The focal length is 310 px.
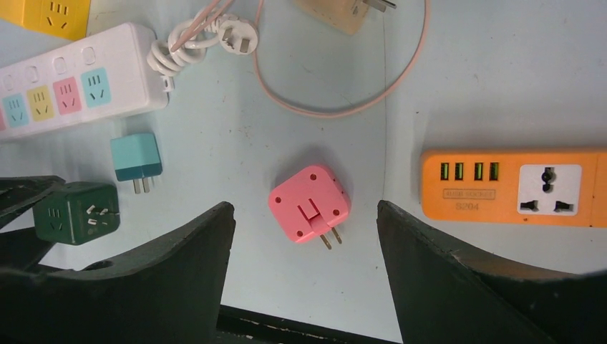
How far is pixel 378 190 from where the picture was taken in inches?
10.42

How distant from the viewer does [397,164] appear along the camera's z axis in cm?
25.6

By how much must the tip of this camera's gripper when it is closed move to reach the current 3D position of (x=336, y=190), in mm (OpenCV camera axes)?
(26, -2, 110)

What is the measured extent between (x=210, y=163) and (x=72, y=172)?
7.85 inches

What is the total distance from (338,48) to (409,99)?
0.236ft

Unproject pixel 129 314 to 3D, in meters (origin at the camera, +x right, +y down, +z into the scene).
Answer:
(-0.036, 0.029, 0.062)

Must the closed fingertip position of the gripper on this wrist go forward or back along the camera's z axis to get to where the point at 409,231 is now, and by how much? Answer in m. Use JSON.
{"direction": "back", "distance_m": 0.043}

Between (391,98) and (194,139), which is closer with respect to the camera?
(391,98)

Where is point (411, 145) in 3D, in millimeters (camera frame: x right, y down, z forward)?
(86, -23, 250)

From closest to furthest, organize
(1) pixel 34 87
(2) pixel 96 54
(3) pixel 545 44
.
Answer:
(3) pixel 545 44 → (2) pixel 96 54 → (1) pixel 34 87

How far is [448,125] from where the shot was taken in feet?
0.79

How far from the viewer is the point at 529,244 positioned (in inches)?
9.28

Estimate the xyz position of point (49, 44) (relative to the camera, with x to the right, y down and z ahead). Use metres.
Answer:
(-0.297, -0.148, 0.352)

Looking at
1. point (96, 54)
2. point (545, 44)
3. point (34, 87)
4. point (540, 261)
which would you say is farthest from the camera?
point (34, 87)

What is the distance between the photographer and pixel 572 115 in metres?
0.21

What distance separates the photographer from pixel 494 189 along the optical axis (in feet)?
0.68

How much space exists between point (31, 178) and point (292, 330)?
295 mm

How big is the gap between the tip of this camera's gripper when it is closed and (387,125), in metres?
0.14

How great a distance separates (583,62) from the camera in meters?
0.21

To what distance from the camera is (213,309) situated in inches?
4.64

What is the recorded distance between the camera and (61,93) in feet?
1.04

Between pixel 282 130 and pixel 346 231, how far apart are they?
108 millimetres

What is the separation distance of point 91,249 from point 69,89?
0.652 feet

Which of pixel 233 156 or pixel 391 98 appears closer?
pixel 391 98

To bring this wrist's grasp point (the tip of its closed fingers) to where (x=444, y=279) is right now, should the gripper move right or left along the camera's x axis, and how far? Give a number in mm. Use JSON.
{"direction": "right", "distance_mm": 37}

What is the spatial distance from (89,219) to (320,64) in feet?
0.93

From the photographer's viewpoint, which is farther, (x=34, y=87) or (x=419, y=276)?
(x=34, y=87)
